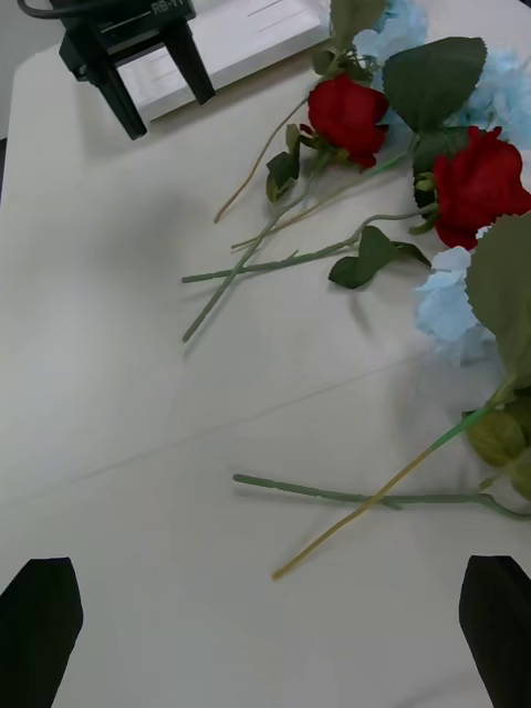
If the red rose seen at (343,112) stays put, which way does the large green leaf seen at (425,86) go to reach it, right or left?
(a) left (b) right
a
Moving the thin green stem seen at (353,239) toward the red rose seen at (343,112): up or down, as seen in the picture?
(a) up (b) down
a
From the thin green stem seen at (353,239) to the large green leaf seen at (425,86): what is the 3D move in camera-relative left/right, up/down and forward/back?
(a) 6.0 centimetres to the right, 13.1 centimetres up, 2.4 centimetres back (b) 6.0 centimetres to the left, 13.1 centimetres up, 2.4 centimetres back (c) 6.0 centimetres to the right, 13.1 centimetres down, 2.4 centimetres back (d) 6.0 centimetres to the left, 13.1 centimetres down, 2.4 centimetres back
a
